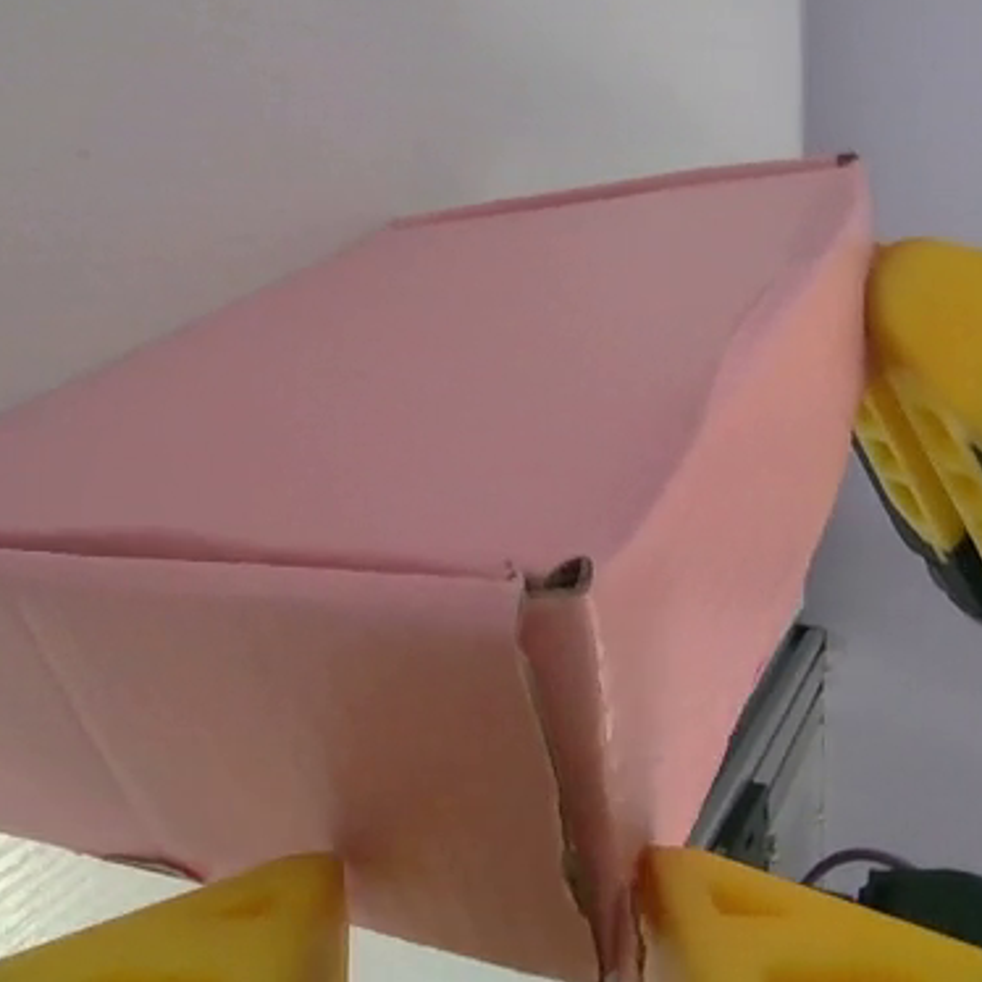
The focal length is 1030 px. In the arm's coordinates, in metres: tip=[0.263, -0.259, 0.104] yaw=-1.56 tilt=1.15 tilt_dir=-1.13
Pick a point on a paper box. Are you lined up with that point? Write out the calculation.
Paper box: at (403, 571)
Spot straight below the gripper: (438, 899)
Error right in the image ≈ -0.011 m
Error up in the image ≈ 0.031 m
Image right, in the arm's axes = (cos(yaw), sin(yaw)) = (cos(-1.56), sin(-1.56)) = (0.011, -1.000)
Image up, in the arm's axes = (-sin(yaw), cos(yaw)) = (1.000, 0.011)
Move = error right · image right + error up · image up = -0.011 · (0.011, -1.000) + 0.031 · (1.000, 0.011) = (0.031, 0.011) m
Target = tip + move = (0.263, -0.259) + (0.031, 0.011) = (0.294, -0.248) m
Length of the move = √(0.031² + 0.011²) = 0.033 m
Lined up (within 0.02 m)? 0.033 ≥ 0.02, so no
